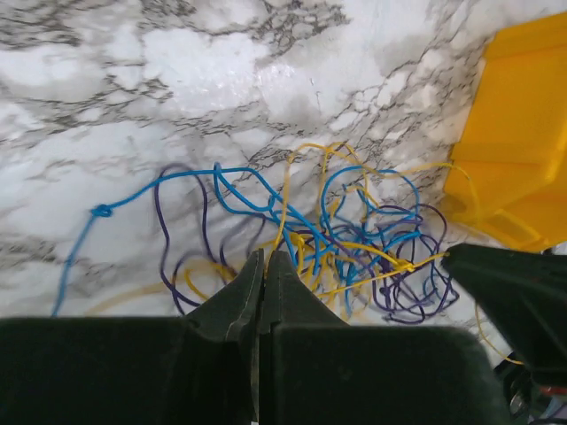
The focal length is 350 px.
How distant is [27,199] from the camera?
14.6cm

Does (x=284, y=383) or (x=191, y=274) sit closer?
(x=284, y=383)

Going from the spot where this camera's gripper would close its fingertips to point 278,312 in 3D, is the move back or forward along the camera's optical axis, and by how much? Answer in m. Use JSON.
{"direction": "back", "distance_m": 0.068}

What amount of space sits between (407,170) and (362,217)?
5.5 centimetres

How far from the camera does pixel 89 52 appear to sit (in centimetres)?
14.8

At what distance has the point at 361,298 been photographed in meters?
0.262

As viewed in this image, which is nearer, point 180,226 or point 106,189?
point 106,189

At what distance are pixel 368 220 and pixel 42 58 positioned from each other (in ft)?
0.673

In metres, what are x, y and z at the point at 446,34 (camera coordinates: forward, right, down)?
(0.260, 0.122, -0.139)

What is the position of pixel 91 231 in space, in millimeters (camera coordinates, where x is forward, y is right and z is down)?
(161, -91, 7)

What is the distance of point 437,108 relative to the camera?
26.9 cm

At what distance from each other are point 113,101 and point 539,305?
0.761 feet

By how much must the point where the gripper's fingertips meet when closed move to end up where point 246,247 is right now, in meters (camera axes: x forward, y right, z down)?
(0.055, -0.017, -0.001)

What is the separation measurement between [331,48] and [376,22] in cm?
4.2

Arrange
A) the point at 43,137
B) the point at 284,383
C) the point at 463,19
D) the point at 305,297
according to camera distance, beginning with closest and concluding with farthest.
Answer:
the point at 284,383, the point at 305,297, the point at 43,137, the point at 463,19

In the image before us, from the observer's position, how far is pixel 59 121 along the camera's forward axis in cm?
14.7

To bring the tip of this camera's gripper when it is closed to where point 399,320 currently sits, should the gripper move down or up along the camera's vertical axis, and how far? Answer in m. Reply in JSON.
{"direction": "down", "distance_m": 0.069}

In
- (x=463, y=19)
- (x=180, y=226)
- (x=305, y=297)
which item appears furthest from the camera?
(x=463, y=19)

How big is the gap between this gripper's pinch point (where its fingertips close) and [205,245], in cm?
5.6

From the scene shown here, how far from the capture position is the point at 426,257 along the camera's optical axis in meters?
0.292

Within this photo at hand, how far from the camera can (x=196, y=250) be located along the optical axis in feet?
0.619

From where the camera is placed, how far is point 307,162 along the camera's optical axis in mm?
216

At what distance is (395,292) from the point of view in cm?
28.1

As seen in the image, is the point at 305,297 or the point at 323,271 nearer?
the point at 305,297

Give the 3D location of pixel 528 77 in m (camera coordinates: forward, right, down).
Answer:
(0.255, 0.180, -0.103)

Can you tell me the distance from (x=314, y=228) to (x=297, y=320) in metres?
0.140

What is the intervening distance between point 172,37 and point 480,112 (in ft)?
0.804
